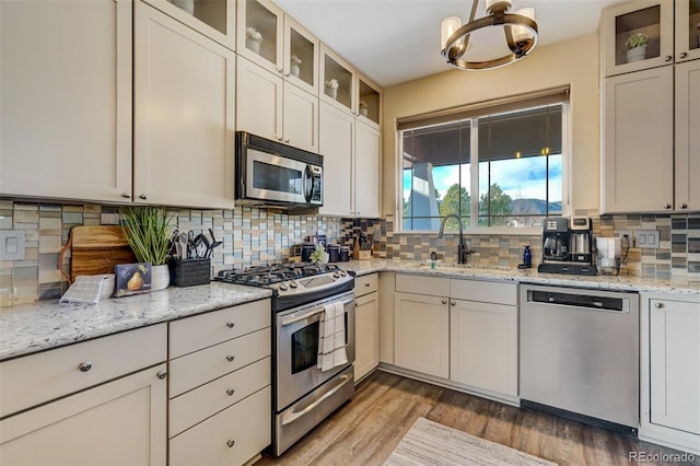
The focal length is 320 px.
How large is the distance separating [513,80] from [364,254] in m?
2.00

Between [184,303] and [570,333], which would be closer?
[184,303]

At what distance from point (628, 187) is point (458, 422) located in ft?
6.19

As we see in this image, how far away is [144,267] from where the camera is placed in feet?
5.19

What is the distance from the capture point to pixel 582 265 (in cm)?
221

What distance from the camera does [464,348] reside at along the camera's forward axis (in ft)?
7.88

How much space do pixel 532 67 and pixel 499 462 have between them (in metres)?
2.81

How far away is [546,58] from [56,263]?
3466mm

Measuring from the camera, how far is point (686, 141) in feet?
6.43

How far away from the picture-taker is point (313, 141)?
246 cm

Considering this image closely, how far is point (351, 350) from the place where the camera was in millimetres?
2299

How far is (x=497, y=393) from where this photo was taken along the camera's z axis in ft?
7.57

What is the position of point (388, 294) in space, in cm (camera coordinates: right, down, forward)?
(33, 52, 274)

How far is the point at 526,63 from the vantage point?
2.66 meters

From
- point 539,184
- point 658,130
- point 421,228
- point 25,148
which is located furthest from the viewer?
point 421,228

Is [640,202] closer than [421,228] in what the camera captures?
Yes

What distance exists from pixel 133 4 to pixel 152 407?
169 cm

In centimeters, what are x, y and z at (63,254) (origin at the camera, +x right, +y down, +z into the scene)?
(-131, 10, 148)

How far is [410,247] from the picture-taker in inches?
128

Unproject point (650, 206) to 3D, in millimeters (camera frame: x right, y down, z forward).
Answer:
(1904, -170, 2053)

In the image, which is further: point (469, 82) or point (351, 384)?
point (469, 82)

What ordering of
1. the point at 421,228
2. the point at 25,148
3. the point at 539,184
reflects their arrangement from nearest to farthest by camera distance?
1. the point at 25,148
2. the point at 539,184
3. the point at 421,228

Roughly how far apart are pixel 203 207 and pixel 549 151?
105 inches
